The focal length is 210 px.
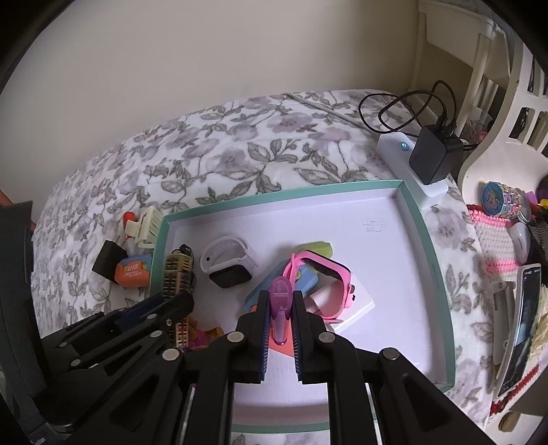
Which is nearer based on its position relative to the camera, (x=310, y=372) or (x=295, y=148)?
(x=310, y=372)

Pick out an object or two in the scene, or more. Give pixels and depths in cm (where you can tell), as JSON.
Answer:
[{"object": "white watch", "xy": [228, 262], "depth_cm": 18.6}, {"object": "black charger", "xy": [432, 157], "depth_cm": 16.8}, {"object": "pink watch", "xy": [325, 277]}, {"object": "purple clip", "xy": [281, 301], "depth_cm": 10.7}]

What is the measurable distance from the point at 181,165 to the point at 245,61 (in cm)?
27.3

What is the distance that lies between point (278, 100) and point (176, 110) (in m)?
0.252

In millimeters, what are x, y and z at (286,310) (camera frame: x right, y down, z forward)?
(5, 36, 106)

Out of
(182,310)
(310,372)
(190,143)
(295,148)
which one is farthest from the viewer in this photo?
(190,143)

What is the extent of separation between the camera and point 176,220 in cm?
23.8

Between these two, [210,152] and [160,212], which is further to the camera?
[210,152]

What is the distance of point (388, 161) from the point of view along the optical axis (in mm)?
245

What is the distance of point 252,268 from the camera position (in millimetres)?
199

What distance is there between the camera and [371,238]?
0.211m

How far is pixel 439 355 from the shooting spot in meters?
0.140

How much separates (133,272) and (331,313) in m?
0.229

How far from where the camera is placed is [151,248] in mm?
247

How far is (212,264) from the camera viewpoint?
0.221 m

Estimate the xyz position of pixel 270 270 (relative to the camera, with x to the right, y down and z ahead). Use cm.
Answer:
(-0.7, 3.0, 21.2)

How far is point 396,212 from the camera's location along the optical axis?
8.61 inches

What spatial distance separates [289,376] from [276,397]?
0.027 m
